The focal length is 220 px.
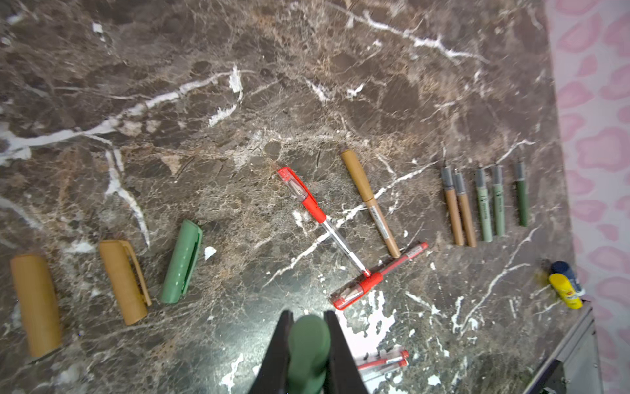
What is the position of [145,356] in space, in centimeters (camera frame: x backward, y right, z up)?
(-16.7, -12.3, -11.4)

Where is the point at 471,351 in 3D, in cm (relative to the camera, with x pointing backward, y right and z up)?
(-34.1, 25.4, -22.5)

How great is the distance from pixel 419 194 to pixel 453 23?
10.15 inches

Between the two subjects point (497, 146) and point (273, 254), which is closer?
point (273, 254)

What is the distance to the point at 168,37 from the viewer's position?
17.8cm

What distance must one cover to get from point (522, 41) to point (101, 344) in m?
0.733

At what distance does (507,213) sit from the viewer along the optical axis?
393 millimetres

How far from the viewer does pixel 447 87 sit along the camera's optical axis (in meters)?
0.327

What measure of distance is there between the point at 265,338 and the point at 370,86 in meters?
0.280

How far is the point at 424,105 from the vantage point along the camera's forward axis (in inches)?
11.97

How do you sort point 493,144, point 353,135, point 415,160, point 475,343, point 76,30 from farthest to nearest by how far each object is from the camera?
1. point 493,144
2. point 475,343
3. point 415,160
4. point 353,135
5. point 76,30

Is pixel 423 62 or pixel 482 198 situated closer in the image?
pixel 423 62

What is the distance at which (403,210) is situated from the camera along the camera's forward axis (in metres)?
0.284

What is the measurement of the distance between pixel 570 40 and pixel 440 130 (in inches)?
19.19

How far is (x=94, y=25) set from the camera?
15.9cm

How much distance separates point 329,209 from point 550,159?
557 mm

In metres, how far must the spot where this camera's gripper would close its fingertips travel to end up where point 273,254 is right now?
0.120

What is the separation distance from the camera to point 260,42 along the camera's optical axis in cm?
20.9

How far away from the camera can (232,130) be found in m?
0.197

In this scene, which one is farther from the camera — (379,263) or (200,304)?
(379,263)

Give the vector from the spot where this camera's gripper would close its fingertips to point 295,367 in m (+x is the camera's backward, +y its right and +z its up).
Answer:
(0.029, -0.004, 0.002)

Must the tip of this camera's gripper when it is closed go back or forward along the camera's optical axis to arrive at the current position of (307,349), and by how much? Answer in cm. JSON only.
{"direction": "back", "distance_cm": 2.6}

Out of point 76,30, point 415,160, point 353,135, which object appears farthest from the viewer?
point 415,160

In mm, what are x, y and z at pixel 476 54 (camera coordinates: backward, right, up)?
(-359, 275, 218)

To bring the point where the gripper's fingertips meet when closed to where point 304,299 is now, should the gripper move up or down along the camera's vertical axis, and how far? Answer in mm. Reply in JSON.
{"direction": "down", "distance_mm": 47}

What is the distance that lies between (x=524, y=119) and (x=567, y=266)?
29.4cm

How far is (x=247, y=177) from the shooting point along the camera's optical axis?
0.661 feet
